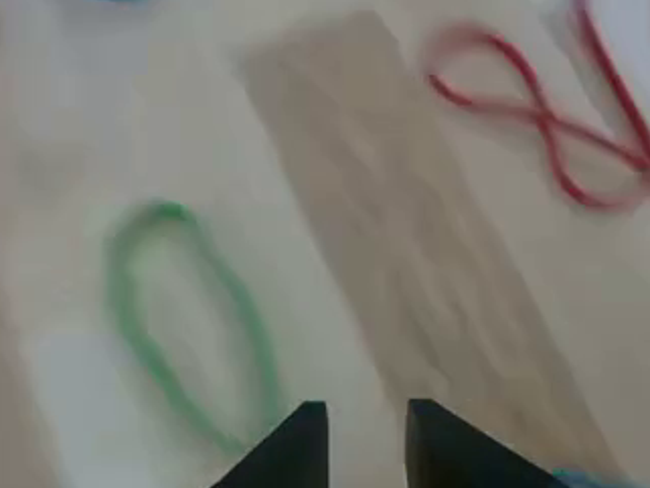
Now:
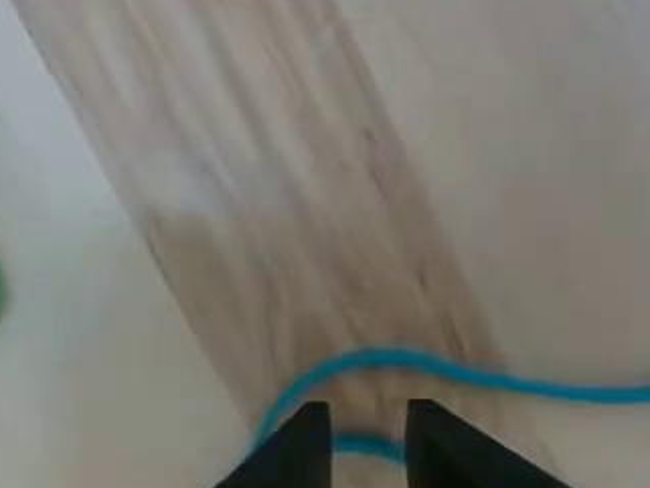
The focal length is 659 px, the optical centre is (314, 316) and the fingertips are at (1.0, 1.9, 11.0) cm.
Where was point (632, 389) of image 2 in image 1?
out of view
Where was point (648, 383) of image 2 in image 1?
out of view
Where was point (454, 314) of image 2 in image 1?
[592, 448]
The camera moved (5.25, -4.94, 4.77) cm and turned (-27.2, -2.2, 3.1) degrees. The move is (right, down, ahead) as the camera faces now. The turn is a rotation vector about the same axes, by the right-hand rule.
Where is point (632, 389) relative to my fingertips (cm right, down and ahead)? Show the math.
Same point in image 1: out of view, so can't triangulate
Depth by eye ~ 11.1 cm
Right of the camera = (x - centre x) * depth / focal length = (632 - 314) * 11.1 / 659 = 5.4 cm
Down from the camera = (y - centre y) * depth / focal length = (389 - 316) * 11.1 / 659 = 1.2 cm
Offset = (right, down, depth) - fingertips = (5.4, 1.2, 11.1) - (1.0, 1.9, 11.0) = (4.4, -0.7, 0.1) cm
Between the fingers? maybe
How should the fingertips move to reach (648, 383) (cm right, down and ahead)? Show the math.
Same point in image 1: out of view, so can't triangulate
Depth by eye ~ 11.0 cm
Right of the camera = (x - centre x) * depth / focal length = (648 - 314) * 11.0 / 659 = 5.6 cm
Down from the camera = (y - centre y) * depth / focal length = (383 - 316) * 11.0 / 659 = 1.1 cm
Offset = (right, down, depth) - fingertips = (5.6, 1.1, 11.0) - (1.0, 1.9, 11.0) = (4.6, -0.8, 0.0) cm
Between the fingers? maybe
